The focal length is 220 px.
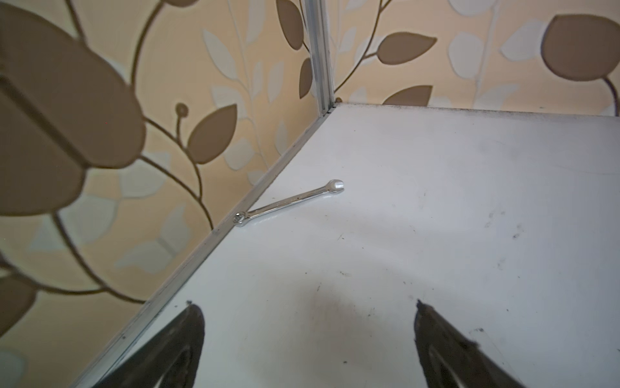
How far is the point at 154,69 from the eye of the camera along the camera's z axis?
0.239 metres

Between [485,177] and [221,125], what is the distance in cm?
37.4

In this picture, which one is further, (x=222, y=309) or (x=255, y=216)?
(x=255, y=216)

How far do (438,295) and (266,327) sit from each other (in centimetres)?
16.6

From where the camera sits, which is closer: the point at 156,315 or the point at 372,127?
the point at 156,315

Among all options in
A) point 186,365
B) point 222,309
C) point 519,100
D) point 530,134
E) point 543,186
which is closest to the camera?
point 186,365

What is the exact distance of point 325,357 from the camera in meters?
0.185

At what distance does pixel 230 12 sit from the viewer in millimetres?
294

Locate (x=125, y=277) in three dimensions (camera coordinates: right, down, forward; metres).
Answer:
(-0.225, 0.097, 0.265)

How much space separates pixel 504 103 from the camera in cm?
40.7

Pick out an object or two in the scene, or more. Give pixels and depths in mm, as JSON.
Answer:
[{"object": "chrome wrench", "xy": [288, 203], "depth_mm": 320}]

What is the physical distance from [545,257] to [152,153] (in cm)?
42.7

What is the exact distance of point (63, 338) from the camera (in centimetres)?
23.1

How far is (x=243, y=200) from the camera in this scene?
1.253ft

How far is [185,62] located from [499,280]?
401 millimetres

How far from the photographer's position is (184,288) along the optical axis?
0.849 feet

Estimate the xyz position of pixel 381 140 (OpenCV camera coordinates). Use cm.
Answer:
(13.4, -9.0, 39.9)

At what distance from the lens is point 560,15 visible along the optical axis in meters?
0.323
